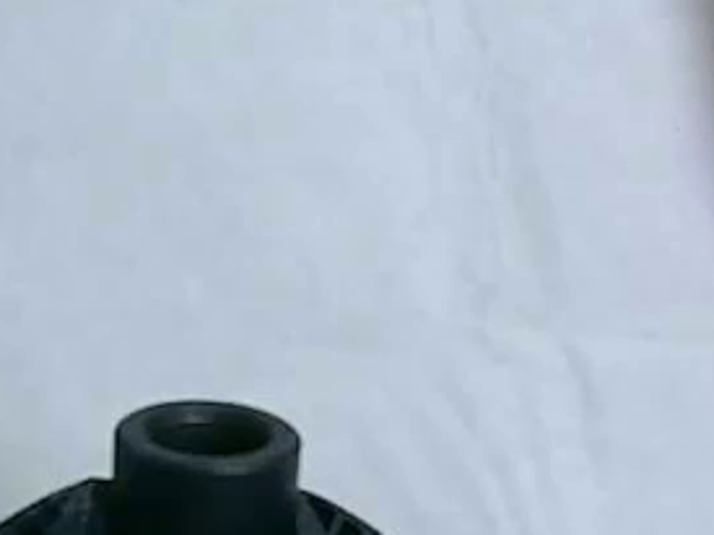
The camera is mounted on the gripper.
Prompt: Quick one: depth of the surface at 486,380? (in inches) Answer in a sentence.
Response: The estimated depth of the surface at 486,380 from the camera is 9.2 in.

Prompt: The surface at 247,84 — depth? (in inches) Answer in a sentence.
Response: By my estimate, the surface at 247,84 is 10.1 in from the camera.

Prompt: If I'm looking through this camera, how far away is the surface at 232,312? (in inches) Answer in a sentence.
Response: Looking through the camera, the surface at 232,312 is about 9.3 in away.

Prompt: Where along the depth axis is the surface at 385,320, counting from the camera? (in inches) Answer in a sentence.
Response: In this image, the depth of the surface at 385,320 is roughly 9.3 in.

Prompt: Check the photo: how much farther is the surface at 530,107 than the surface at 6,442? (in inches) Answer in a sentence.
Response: Compared with the surface at 6,442, the surface at 530,107 is farther from the lens by 1.4 in.

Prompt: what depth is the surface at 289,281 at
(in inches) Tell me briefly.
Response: The depth at the surface at 289,281 is 9.4 in.

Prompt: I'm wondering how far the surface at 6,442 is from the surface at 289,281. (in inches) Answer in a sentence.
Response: The straight-line distance between the surface at 289,281 and the surface at 6,442 is 2.6 in.

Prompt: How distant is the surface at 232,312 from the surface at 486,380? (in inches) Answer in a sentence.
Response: The Euclidean distance from the surface at 486,380 to the surface at 232,312 measures 2.1 in.

